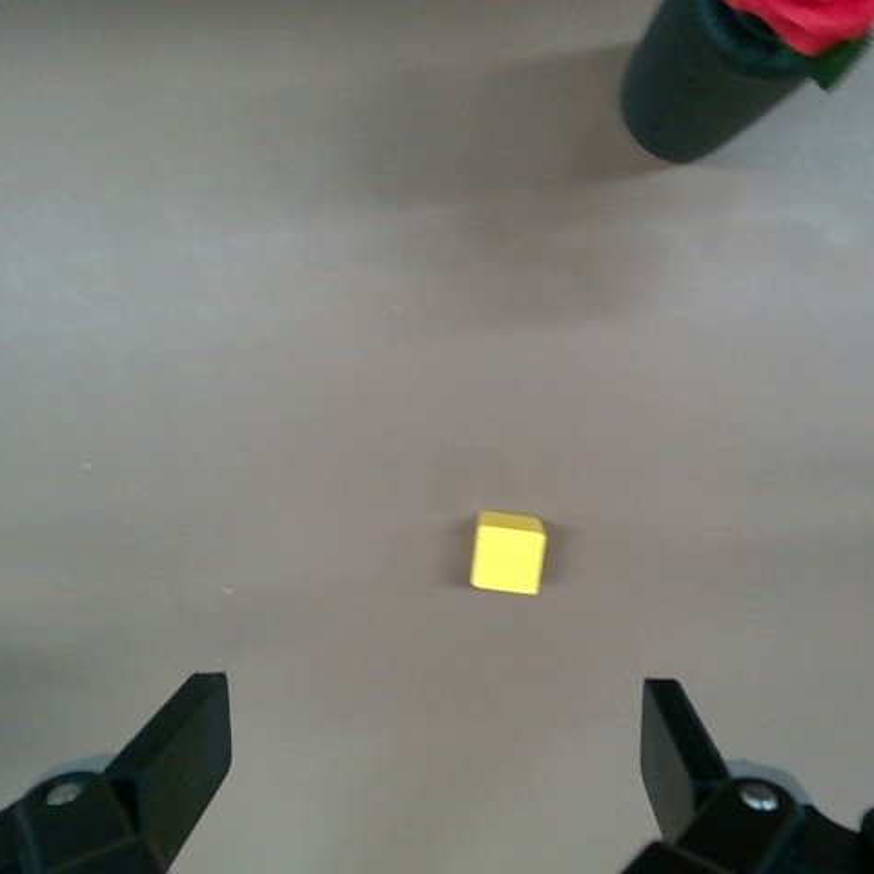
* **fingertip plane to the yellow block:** 36.6 cm.
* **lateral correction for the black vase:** Right.
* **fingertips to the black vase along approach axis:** 25.3 cm.
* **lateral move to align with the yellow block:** Right: 2.8 cm.
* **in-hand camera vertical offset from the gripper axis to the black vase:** Up: 23.1 cm.
